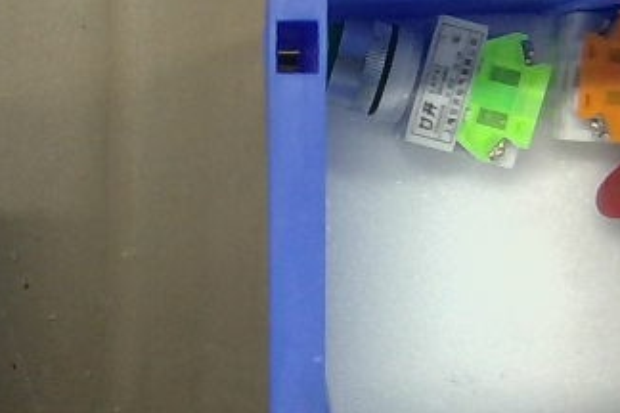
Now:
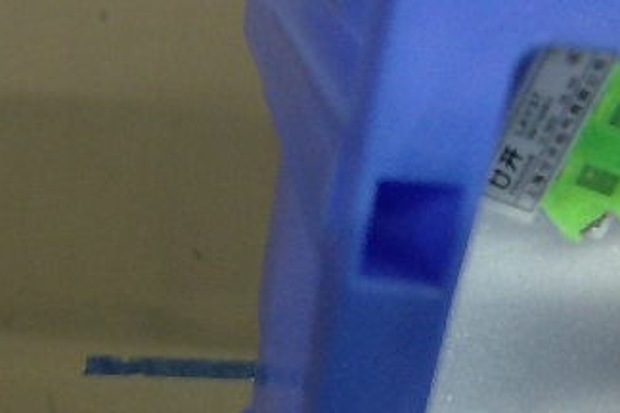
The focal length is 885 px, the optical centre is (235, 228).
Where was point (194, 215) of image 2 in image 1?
out of view
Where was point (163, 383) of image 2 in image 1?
out of view
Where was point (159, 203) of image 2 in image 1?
out of view
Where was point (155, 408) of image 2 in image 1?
out of view
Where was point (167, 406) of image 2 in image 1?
out of view
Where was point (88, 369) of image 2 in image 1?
out of view
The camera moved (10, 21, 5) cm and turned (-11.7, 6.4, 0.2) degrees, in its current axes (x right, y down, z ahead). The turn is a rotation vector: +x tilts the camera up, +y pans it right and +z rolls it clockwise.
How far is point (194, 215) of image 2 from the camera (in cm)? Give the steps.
Match in image 1: out of view, so can't triangulate
Depth by eye ≈ 36.5 cm
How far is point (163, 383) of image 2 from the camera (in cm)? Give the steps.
Match in image 1: out of view, so can't triangulate
Depth by eye ≈ 39.2 cm
